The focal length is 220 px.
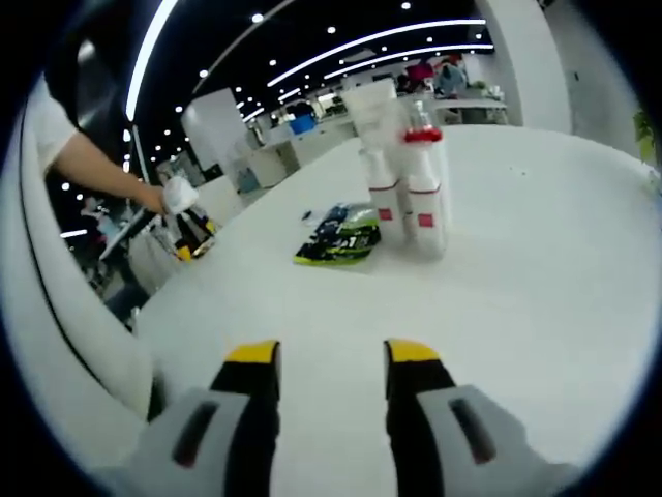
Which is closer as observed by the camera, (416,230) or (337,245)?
(416,230)

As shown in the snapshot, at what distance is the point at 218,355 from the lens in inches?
7.94

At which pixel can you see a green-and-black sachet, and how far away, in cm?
[342, 246], 28.8 cm

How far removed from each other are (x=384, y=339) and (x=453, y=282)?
0.09m

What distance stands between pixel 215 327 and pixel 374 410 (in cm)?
22.2

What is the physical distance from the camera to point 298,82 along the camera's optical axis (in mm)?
4238

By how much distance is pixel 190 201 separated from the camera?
0.38m

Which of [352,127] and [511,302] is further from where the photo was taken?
[352,127]

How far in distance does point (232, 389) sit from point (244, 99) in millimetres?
5834

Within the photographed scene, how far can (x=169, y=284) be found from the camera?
0.41m

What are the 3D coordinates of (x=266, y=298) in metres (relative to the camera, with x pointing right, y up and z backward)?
(-0.083, -0.066, -0.258)

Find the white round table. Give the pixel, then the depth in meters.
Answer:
[517, 269], 0.156 meters

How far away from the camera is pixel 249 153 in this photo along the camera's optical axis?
3.43 meters

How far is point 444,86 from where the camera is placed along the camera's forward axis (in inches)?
108.72

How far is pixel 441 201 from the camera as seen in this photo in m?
0.18

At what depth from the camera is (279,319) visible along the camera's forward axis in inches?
8.75

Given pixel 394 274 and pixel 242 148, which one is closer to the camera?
pixel 394 274

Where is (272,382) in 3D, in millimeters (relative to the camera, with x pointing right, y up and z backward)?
(-24, -54, -71)

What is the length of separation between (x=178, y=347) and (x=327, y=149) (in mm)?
2813
